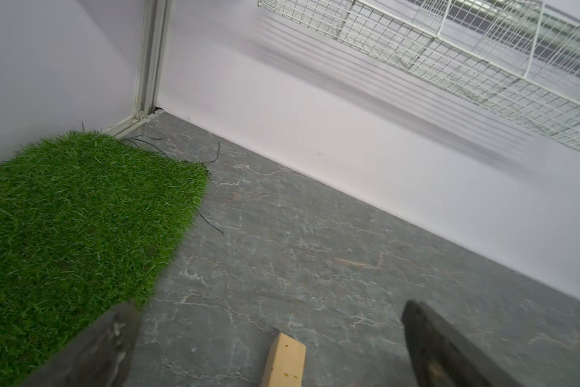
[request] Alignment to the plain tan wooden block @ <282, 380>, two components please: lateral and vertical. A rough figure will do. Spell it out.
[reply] right: two centimetres and down: eighteen centimetres
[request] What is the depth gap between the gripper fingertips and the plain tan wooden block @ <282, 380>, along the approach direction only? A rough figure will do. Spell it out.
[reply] seven centimetres
